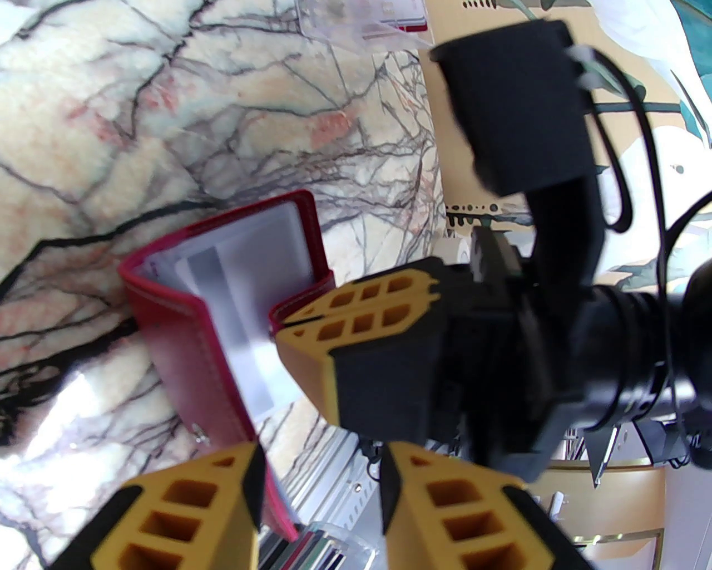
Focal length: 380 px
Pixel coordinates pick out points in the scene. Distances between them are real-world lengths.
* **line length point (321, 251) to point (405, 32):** 7.6in
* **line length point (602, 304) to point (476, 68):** 3.5in
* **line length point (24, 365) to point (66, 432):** 1.1in
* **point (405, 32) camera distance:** 9.1in
